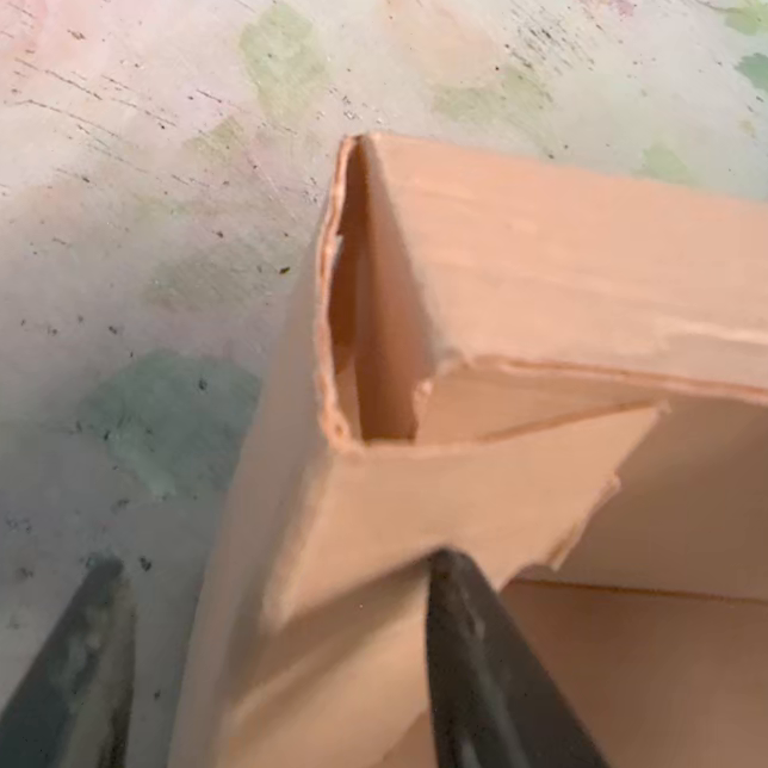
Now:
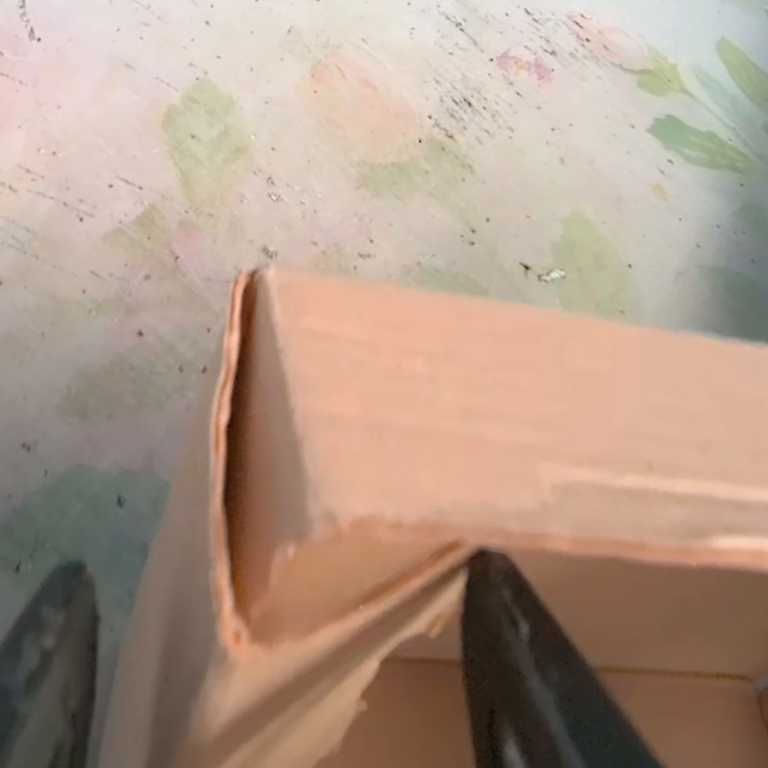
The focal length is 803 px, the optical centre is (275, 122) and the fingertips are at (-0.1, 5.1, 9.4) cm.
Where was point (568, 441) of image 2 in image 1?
[680, 298]
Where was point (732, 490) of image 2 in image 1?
out of view
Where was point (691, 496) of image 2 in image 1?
out of view
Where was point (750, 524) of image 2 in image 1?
out of view
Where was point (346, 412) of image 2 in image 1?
[461, 262]
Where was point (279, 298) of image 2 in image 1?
[387, 159]
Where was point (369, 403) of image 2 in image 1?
[482, 256]
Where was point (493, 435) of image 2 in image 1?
[605, 290]
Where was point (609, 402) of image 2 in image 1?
[719, 266]
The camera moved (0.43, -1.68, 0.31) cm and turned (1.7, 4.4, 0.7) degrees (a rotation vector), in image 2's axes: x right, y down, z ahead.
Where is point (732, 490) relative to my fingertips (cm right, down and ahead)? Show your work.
Match in image 1: out of view, so can't triangulate
Depth: about 9.3 cm
Right of the camera: about 5.3 cm
Down from the camera: about 4.0 cm
Offset = (right, down, depth) - fingertips = (5.3, 4.0, 9.3) - (-0.1, 5.1, 9.4) = (5.4, -1.1, -0.1) cm
Would closing now pinch that exact spot? no
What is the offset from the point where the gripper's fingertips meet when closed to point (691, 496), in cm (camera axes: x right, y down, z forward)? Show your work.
Match in image 1: out of view, so can't triangulate
Depth: about 9.1 cm
Right of the camera: about 4.7 cm
Down from the camera: about 3.9 cm
Offset = (right, down, depth) - fingertips = (4.7, 3.9, 9.1) - (-0.1, 5.1, 9.4) = (4.8, -1.2, -0.3) cm
Would closing now pinch that exact spot? maybe
